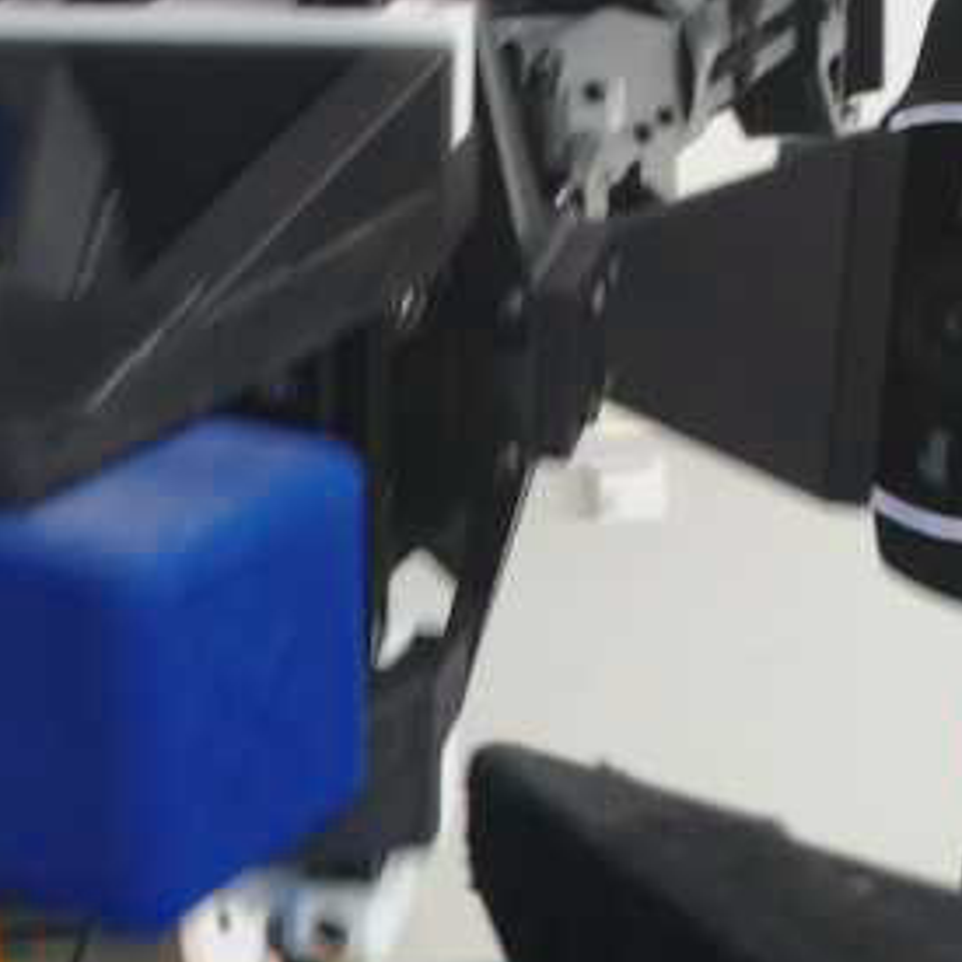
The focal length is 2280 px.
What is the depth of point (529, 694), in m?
3.08
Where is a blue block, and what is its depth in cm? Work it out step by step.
Pixel: (113, 673)
Edge pixels: (108, 470), (108, 921)
Span in the image = 921 − 470 = 451 px
True span ≈ 4.5 cm
Distance from the camera = focal length × true span ÷ span in the image = 2280 × 4.5 ÷ 451 = 22.7 cm
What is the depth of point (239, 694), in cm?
22.5
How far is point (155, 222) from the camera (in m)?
0.27
